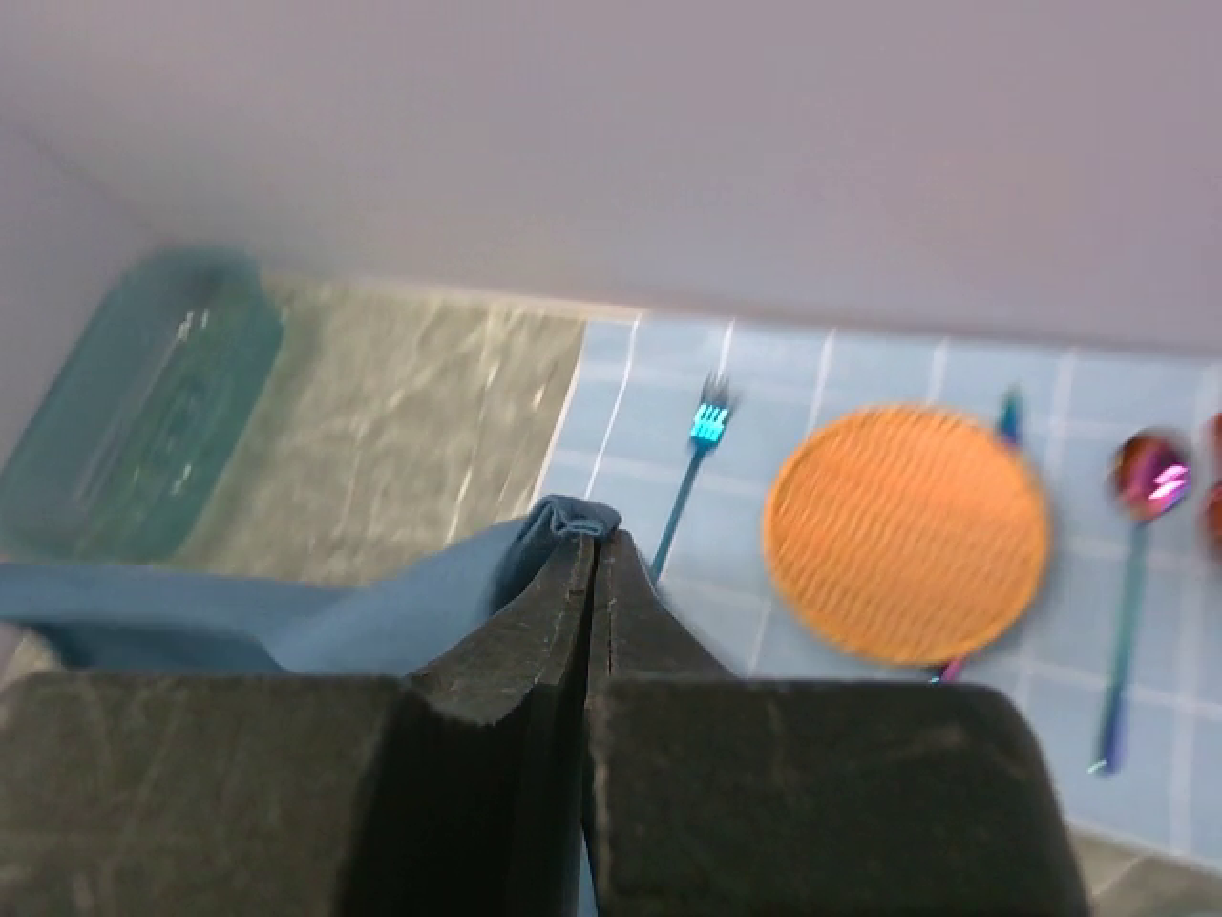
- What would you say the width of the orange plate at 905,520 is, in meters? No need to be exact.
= 0.18
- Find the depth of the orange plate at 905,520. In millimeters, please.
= 511
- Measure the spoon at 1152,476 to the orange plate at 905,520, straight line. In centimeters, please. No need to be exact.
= 15
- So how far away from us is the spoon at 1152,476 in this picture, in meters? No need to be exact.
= 0.46
